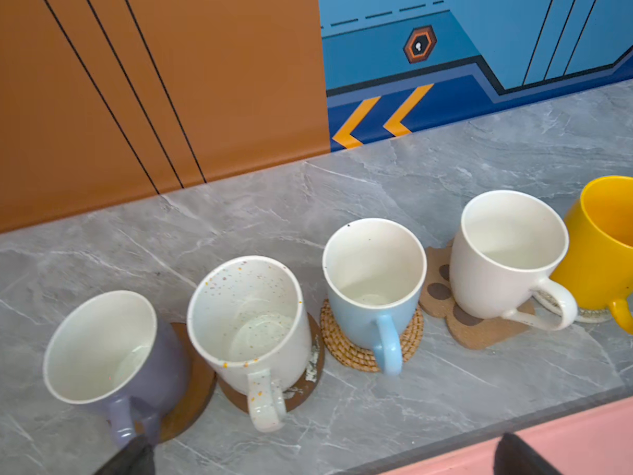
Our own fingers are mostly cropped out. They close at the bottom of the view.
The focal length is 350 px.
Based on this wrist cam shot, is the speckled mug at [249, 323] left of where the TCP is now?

Yes.

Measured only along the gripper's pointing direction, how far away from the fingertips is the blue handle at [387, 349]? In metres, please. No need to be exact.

0.13 metres.

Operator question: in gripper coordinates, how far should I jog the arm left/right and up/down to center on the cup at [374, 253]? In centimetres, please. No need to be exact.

Right 5 centimetres and down 5 centimetres.

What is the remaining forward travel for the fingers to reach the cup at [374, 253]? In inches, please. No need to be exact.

9 inches.

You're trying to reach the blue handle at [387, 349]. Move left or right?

Right.

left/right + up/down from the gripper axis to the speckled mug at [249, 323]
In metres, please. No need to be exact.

Left 0.07 metres and down 0.13 metres.

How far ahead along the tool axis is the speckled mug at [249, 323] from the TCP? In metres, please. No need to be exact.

0.23 metres.

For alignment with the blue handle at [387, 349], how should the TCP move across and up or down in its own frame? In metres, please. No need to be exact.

Right 0.05 metres and down 0.08 metres.

